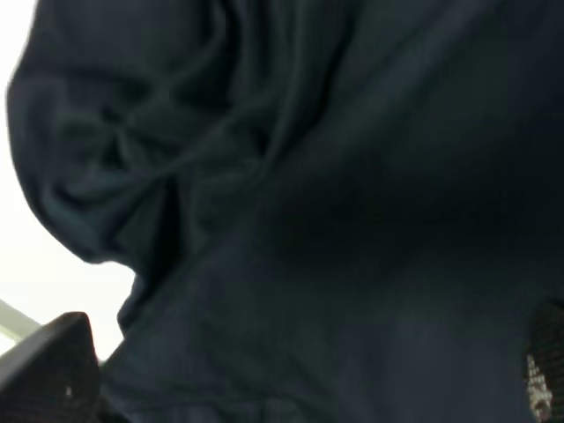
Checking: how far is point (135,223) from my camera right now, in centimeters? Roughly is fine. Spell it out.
twenty-five centimetres
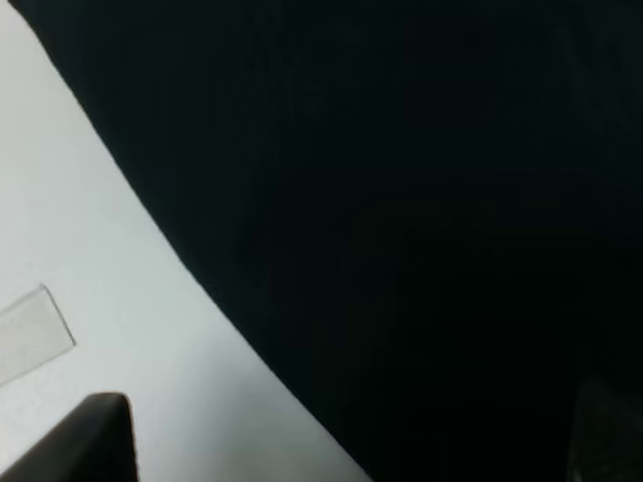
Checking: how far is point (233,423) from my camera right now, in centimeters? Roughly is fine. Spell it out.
nineteen centimetres
